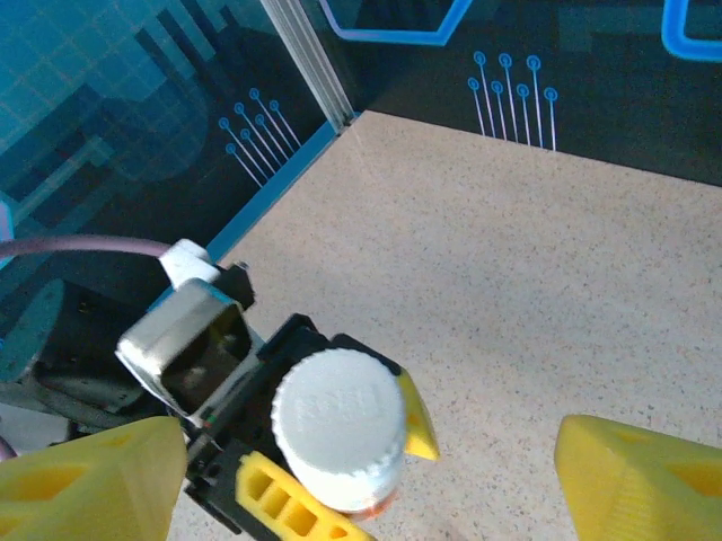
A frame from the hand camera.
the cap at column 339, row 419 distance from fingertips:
4.3 cm
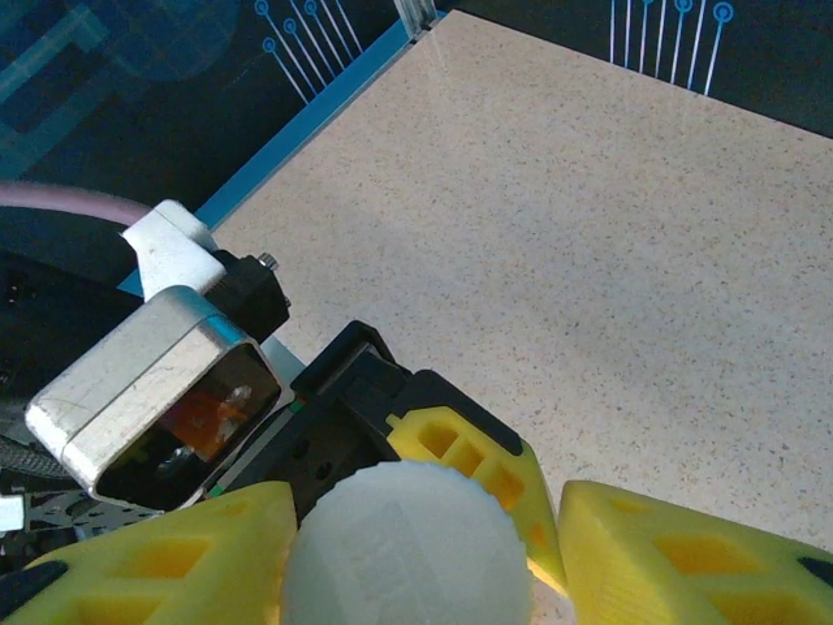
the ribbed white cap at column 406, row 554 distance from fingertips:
1.8 cm
